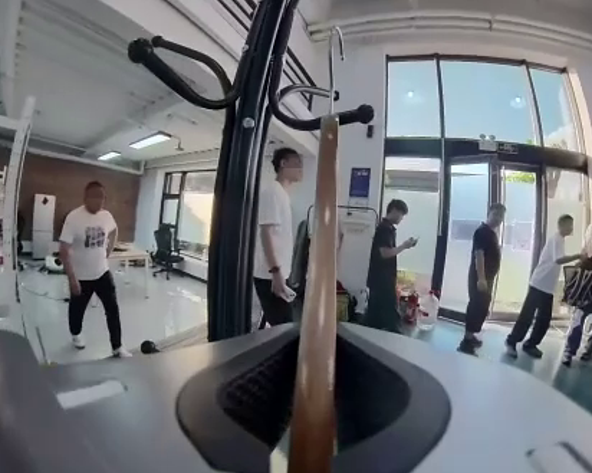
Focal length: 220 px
I wonder if point (180,117) is further away from the camera than the rack @ (244,158). -> yes
I wonder if point (430,91) is further away from the camera than point (512,268). -> yes
Straight-line distance, point (394,128) to point (180,117)? -> 3.23 meters
How far away does point (298,15) sit from the point where this was shot? -> 2.59 meters
